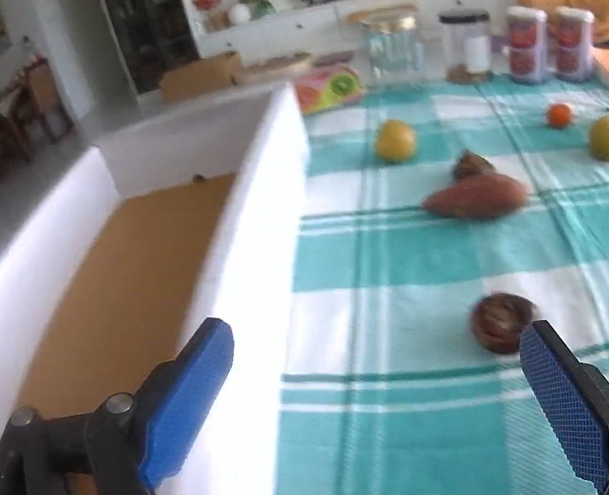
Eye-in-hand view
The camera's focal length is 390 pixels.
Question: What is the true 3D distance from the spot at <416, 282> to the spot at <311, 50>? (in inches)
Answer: 111.3 inches

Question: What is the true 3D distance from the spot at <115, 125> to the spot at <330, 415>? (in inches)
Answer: 136.8 inches

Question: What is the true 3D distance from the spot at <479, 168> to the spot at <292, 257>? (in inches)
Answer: 7.8 inches

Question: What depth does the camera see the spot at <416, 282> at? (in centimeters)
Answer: 29.3 centimeters

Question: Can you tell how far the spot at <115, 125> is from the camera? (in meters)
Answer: 3.027 meters

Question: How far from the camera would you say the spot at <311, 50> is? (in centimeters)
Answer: 267.7 centimeters

